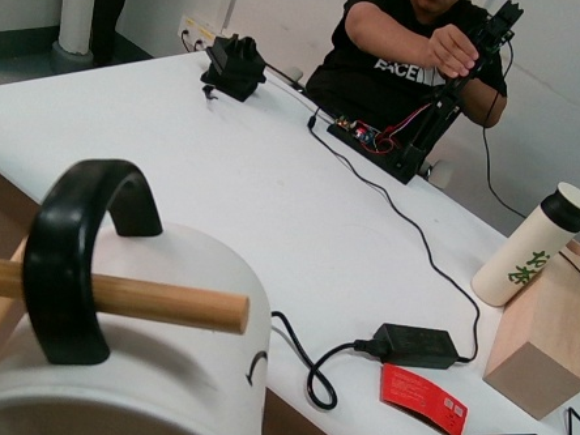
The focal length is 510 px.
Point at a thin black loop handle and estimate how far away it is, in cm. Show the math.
Position in the image: (97, 186)
Edge pixels: (43, 352), (125, 161)
Span in pixels = √((125 - 43)² + (352 - 161)²) = 208 px
True span ≈ 5.2 cm
Depth = focal length · true span / span in pixels = 510 · 5.2 / 208 = 12.8 cm
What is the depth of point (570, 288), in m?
0.782
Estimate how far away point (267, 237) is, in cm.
71.5
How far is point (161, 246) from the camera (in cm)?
16.2
